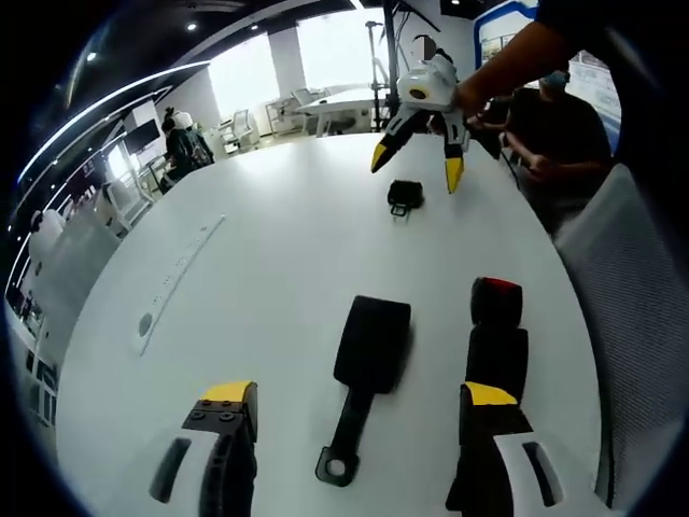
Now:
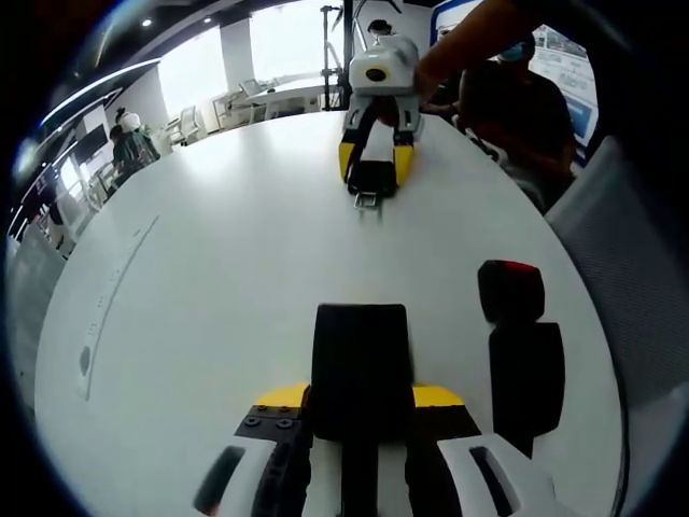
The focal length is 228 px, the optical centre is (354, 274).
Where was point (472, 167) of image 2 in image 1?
[495, 191]
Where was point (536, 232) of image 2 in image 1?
[542, 252]
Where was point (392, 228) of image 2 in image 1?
[412, 243]
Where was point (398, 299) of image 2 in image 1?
[410, 300]
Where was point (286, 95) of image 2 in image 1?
[338, 107]
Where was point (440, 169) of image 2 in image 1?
[465, 193]
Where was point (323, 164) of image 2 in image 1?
[365, 184]
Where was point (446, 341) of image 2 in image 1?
[437, 331]
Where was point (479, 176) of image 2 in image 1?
[500, 200]
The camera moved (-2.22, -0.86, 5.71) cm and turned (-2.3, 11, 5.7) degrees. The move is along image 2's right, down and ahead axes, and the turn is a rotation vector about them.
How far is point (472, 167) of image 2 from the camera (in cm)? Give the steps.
Same point in image 1: (495, 191)
Lens distortion: too large to triangulate
Depth ≈ 29.0 cm
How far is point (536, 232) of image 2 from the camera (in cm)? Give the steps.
Same point in image 1: (542, 252)
Lens distortion: too large to triangulate
Depth ≈ 20.6 cm
